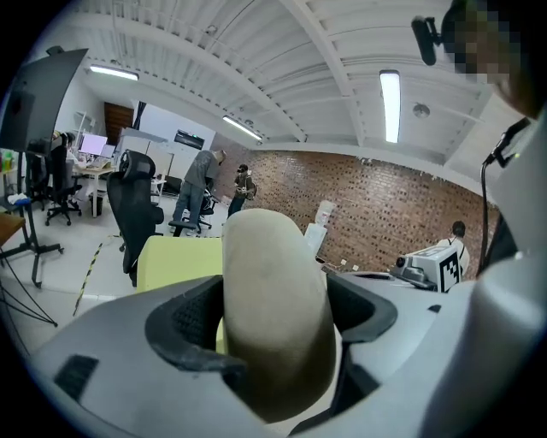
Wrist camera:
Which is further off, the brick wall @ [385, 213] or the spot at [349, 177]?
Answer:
The farther one is the spot at [349, 177].
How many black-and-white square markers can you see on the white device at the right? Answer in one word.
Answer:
One
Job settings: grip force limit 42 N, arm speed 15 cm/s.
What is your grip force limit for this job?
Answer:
The grip force limit is 42 N.
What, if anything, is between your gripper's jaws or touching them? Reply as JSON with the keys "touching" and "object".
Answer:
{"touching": true, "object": "beige rounded object"}
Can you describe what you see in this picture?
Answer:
A wide-angle wrist view shows a beige rounded object between the gripper's jaws, with people, office chairs, desks and a brick wall in a white-ceilinged workspace behind it.
